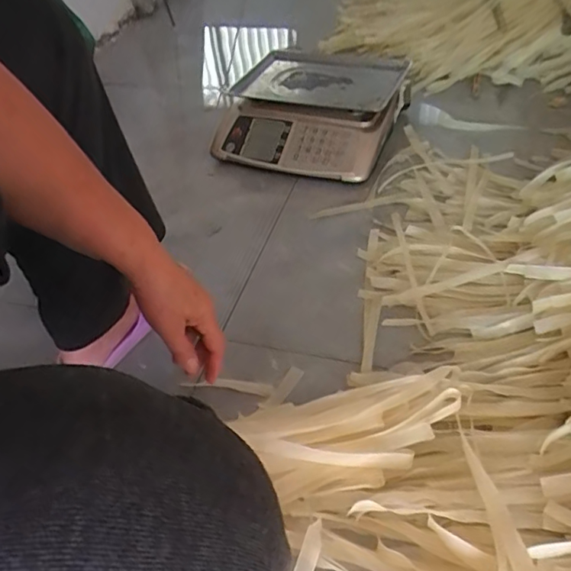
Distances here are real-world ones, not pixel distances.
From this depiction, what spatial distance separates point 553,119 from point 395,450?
946 mm

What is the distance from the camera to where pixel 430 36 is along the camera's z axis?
126.3 cm

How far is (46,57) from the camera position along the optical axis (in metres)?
0.523

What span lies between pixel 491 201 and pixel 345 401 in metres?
0.518

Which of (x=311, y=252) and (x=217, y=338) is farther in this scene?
(x=311, y=252)

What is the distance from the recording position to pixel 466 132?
1.169 m

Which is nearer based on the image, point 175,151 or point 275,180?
point 275,180

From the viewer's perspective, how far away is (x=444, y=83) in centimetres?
129.9

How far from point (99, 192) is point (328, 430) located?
32.7 cm

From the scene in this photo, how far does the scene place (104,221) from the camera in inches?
17.21

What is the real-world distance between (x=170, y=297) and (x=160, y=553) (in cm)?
32.6

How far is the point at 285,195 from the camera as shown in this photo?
1028mm

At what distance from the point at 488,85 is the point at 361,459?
1.007 m

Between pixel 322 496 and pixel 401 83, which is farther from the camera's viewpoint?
pixel 401 83

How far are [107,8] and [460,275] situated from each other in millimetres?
1452

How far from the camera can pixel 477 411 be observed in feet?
2.054

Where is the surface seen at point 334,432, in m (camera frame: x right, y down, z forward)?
(0.052, 0.155, 0.562)

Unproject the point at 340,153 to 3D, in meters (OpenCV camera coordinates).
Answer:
(0.103, -0.251, 1.011)

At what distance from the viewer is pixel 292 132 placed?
107.3 centimetres

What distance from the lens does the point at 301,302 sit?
0.831m

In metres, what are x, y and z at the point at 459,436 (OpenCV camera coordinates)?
(0.193, 0.168, 0.594)

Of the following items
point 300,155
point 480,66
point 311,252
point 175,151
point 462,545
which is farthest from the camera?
point 175,151

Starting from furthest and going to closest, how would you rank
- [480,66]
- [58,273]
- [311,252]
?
1. [480,66]
2. [311,252]
3. [58,273]
